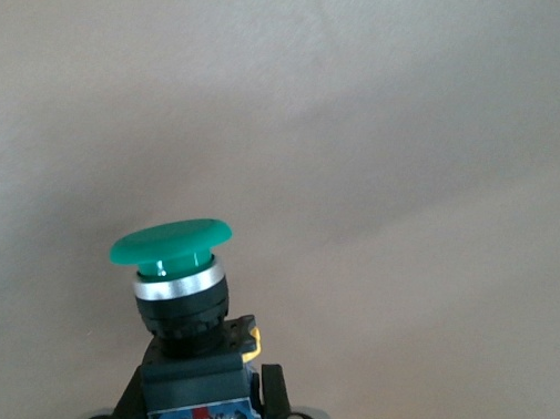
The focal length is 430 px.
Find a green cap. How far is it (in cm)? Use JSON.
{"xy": [169, 251], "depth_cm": 12.9}
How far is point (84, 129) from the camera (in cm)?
23.3
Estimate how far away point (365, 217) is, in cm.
26.1
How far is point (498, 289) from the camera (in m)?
0.28
